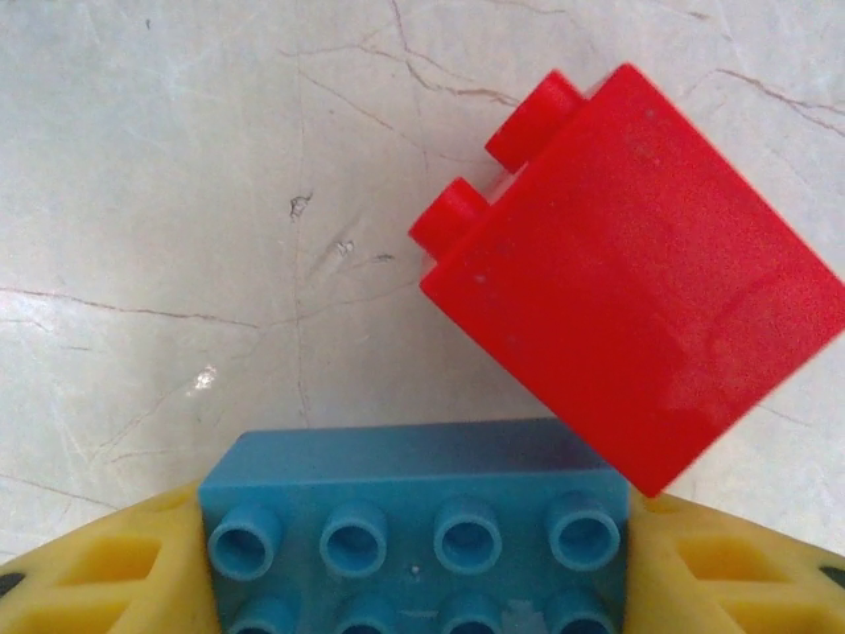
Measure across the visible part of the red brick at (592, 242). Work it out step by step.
Physical size ≈ 4.3 cm
Edge pixels: (490, 140), (754, 404)
Size in the image = sqrt((754 - 490)^2 + (404 - 140)^2) = 373 px
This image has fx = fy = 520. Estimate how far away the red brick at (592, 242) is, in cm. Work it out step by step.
Distance = focal length * physical size / size in the image = 520 * 4.3 / 373 = 6.0 cm
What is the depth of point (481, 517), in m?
0.070
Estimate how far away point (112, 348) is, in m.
0.092
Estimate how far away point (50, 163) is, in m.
0.086
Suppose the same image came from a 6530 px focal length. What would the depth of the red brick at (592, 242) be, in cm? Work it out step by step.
Distance = focal length * physical size / size in the image = 6530 * 4.3 / 373 = 75.3 cm
